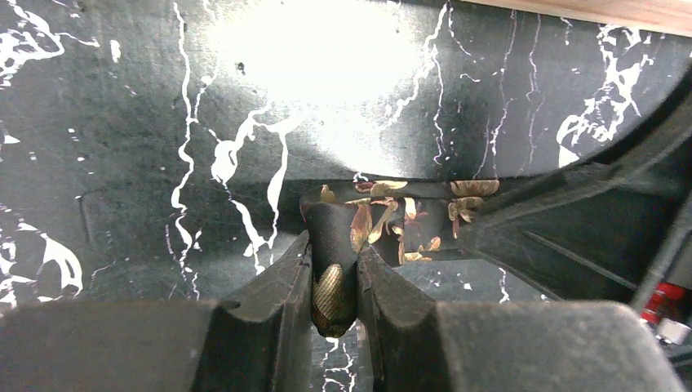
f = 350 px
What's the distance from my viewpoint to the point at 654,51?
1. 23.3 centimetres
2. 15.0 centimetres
1.
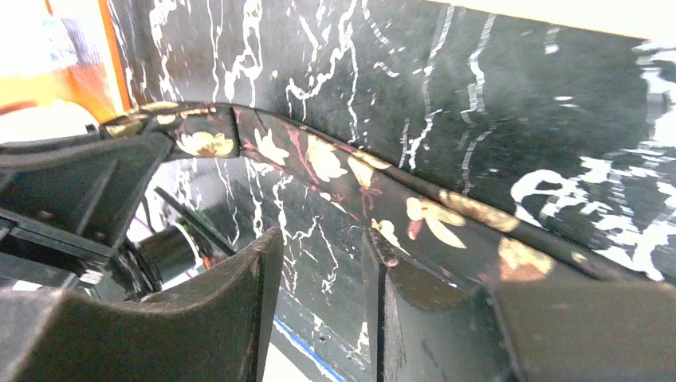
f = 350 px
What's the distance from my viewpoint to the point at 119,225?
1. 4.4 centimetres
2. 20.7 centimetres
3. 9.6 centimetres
2.
